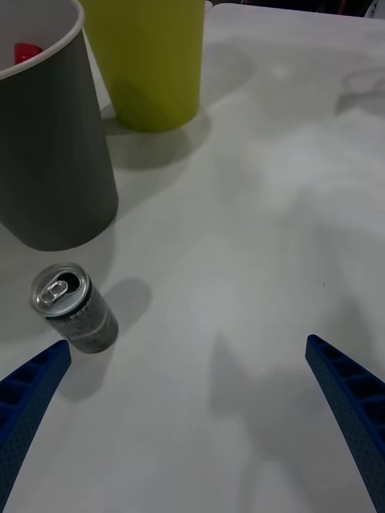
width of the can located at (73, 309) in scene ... 5 cm.
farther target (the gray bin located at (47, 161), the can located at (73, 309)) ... The gray bin.
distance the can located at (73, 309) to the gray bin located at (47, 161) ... 15 cm.
